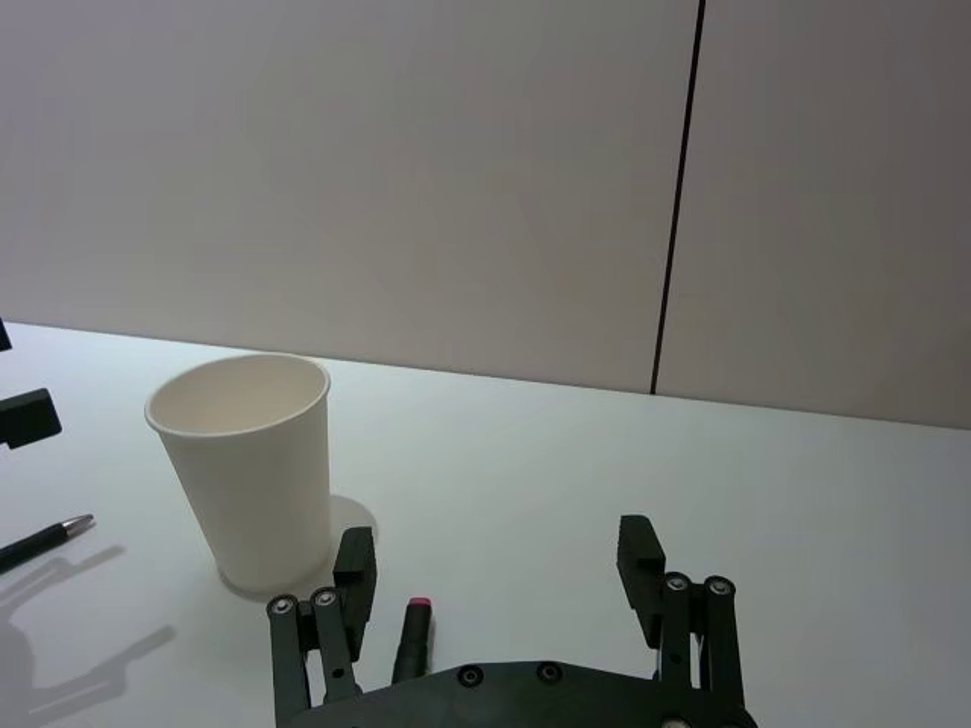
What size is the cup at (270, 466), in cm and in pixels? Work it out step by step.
Physical size ≈ 13.1 cm
Endpoints: (219, 359), (320, 568)
Apparent size = √((320 - 219)² + (568 - 359)²) = 232 px
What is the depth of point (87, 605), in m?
0.320
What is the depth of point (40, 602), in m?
0.323
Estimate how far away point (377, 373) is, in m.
0.559
